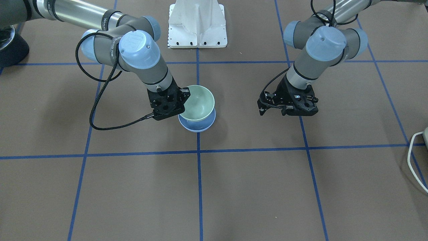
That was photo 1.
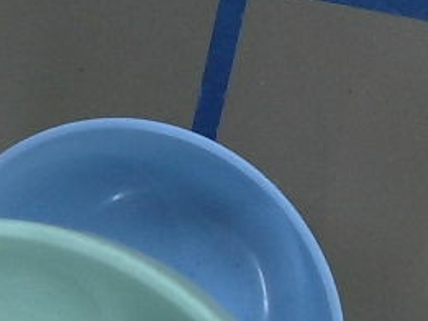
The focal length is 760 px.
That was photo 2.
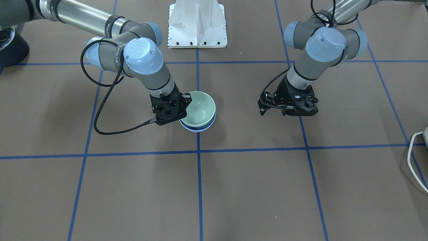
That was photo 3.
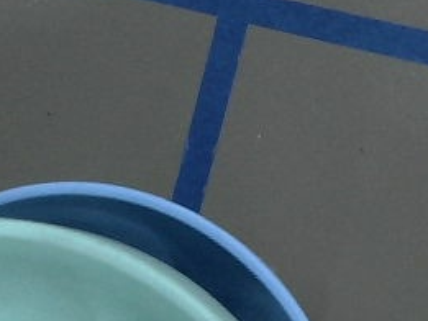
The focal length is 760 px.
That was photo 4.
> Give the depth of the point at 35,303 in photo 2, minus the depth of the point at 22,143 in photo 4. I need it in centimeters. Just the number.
-6.1
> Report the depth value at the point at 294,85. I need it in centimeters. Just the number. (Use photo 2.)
26.7
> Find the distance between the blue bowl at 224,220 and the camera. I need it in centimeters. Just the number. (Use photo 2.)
26.0
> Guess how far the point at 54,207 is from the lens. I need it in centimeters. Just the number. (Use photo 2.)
26.5
